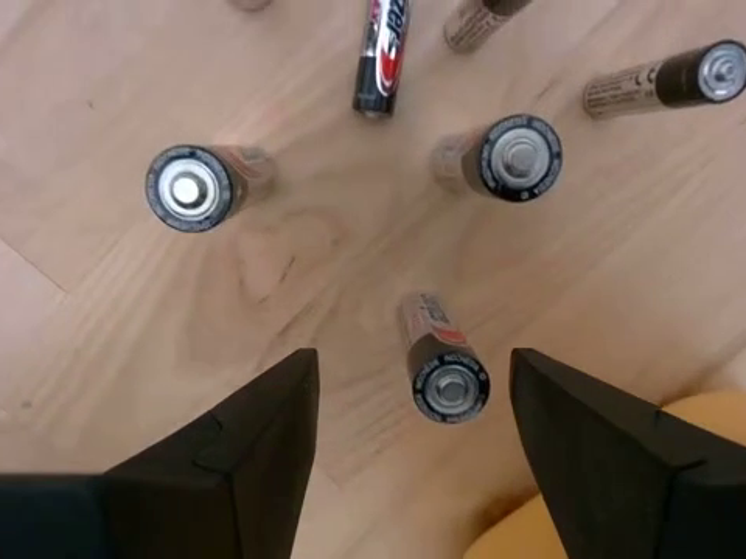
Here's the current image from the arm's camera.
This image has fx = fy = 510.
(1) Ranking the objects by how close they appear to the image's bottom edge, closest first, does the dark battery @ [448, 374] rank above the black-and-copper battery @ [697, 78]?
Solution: yes
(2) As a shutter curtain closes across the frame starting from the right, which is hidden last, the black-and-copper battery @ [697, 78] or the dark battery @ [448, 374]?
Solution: the dark battery
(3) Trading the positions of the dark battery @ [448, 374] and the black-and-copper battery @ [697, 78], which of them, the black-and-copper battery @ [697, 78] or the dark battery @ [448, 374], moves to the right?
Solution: the dark battery
